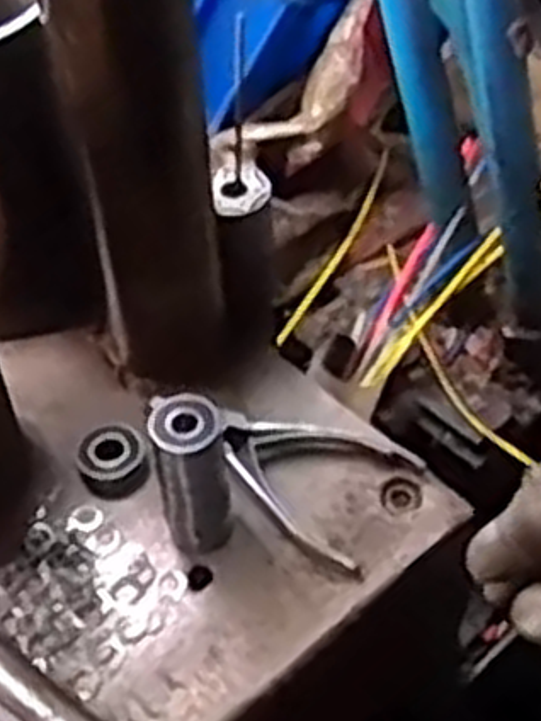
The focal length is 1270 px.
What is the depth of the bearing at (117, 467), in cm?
62.6
